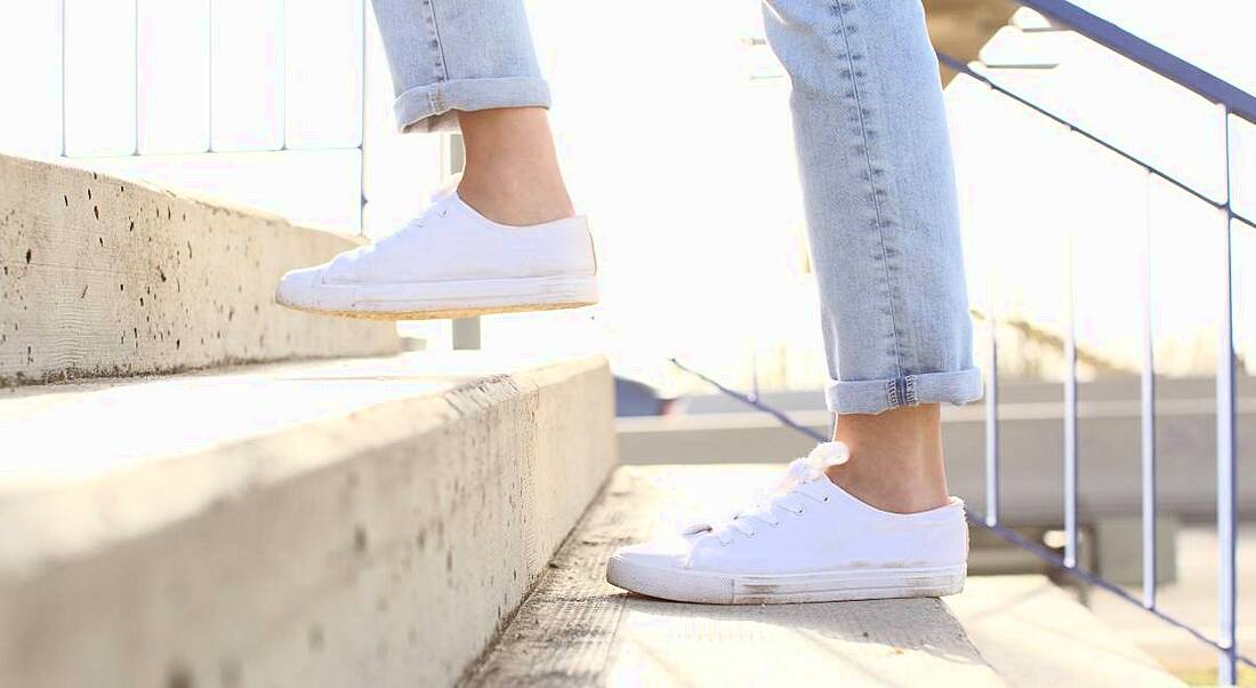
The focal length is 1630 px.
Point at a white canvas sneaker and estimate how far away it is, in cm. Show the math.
Pixel: (803, 548)
Edges: (606, 565), (966, 535)
Apparent size = √((966 − 606)² + (565 − 535)²) = 361 px
Real size ≈ 29.4 cm
Distance = focal length × real size / apparent size = 1630 × 29.4 / 361 = 132.7 cm
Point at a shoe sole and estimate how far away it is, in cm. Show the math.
Pixel: (786, 585)
Edges: (606, 580), (961, 585)
Apparent size = √((961 − 606)² + (585 − 580)²) = 355 px
Real size ≈ 28.9 cm
Distance = focal length × real size / apparent size = 1630 × 28.9 / 355 = 132.7 cm
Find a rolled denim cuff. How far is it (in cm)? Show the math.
Pixel: (464, 98)
Edges: (393, 111), (548, 86)
Apparent size = √((548 − 393)² + (111 − 86)²) = 157 px
Real size ≈ 13.1 cm
Distance = focal length × real size / apparent size = 1630 × 13.1 / 157 = 136.0 cm
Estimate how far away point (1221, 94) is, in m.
1.771
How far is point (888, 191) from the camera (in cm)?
122.9
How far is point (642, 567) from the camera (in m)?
1.332
